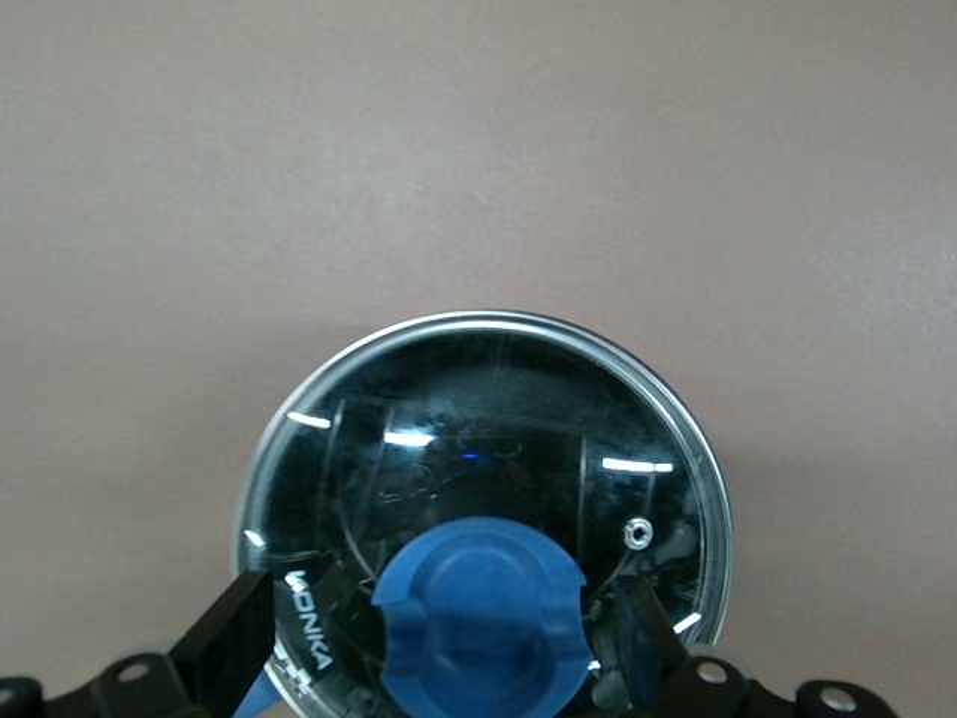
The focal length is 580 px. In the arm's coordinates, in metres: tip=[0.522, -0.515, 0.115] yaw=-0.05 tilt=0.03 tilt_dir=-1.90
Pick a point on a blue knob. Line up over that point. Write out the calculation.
Blue knob: at (479, 620)
Where the gripper would land: (446, 584)
Gap right in the picture ≈ 0.010 m
Gap up in the picture ≈ -0.002 m
Picture right, in the arm's axes = (cos(yaw), sin(yaw)) = (cos(-0.05), sin(-0.05)) = (0.999, -0.050)
Picture up, in the arm's axes = (-sin(yaw), cos(yaw)) = (0.050, 0.999)
Move = gap right × picture right + gap up × picture up = 0.010 × (0.999, -0.050) + (-0.002) × (0.050, 0.999) = (0.010, -0.002) m
Target = tip + move = (0.522, -0.515) + (0.010, -0.002) = (0.532, -0.517) m
Length of the move = √(0.010² + (-0.002)²) = 0.010 m
Already lined up (within 0.02 m)? 0.010 < 0.02, so yes
